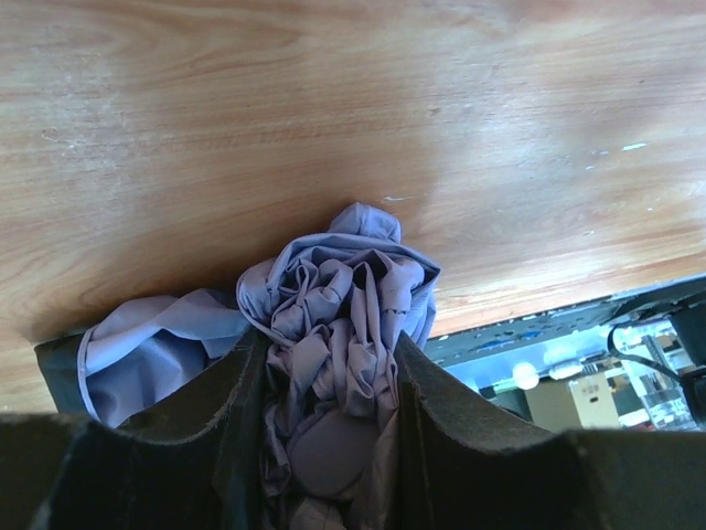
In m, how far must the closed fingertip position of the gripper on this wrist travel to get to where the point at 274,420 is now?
0.041

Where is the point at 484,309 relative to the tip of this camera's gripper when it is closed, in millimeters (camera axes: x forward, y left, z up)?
(160, -92, -10)

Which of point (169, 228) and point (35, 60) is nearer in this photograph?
point (35, 60)

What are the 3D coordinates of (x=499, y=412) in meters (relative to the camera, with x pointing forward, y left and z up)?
(0.081, -0.025, -0.025)

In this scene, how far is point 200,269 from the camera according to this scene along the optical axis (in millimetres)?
142

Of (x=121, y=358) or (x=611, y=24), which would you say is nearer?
(x=611, y=24)

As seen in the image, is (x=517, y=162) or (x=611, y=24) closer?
(x=611, y=24)

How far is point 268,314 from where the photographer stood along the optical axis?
0.420 feet

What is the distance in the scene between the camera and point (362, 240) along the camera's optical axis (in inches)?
5.12

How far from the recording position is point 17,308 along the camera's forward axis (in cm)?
13.0

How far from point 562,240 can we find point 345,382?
15.0cm

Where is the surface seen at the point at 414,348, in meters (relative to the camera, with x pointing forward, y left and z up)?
(0.115, -0.015, -0.020)

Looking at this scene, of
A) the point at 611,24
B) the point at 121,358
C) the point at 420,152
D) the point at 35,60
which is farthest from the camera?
the point at 121,358

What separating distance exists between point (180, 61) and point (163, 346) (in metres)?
0.097

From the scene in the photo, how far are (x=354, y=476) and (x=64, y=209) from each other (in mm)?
86

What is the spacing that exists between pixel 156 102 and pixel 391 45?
0.042 meters

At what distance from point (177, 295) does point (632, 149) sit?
15.3cm

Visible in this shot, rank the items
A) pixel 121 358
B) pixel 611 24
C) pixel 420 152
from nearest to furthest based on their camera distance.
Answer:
1. pixel 611 24
2. pixel 420 152
3. pixel 121 358

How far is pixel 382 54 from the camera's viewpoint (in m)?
0.086

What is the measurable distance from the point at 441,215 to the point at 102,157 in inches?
4.05

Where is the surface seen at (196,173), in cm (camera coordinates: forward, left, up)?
(10.1, 3.3, 1.9)

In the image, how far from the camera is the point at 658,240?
0.891ft

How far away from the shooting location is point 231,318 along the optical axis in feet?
0.475

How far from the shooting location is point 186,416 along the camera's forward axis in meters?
0.073

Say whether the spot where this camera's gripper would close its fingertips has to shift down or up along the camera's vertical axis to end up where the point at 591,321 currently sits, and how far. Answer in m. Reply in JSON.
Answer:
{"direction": "down", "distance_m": 0.036}

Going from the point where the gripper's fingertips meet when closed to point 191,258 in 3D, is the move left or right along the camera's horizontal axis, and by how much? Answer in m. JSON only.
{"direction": "left", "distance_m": 0.039}

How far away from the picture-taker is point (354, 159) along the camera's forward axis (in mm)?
113
